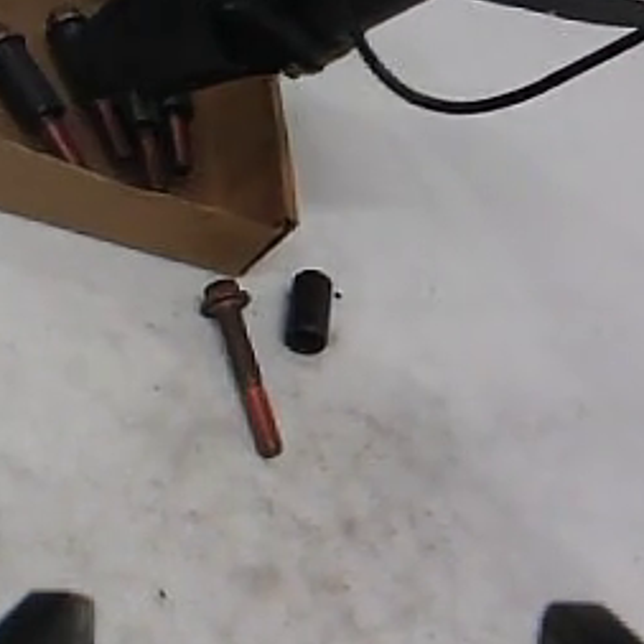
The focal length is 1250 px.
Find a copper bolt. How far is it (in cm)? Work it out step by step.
Location: (227, 301)
Opposite edges: (219, 280), (260, 454)
Size in the image = √((260 - 219)² + (454 - 280)²) = 179 px
Actual size ≈ 7.1 cm
Distance from the camera = focal length · actual size / size in the image = 1250 · 7.1 / 179 = 49.6 cm
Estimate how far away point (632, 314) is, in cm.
68.2
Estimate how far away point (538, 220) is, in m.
0.683
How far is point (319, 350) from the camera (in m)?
0.519
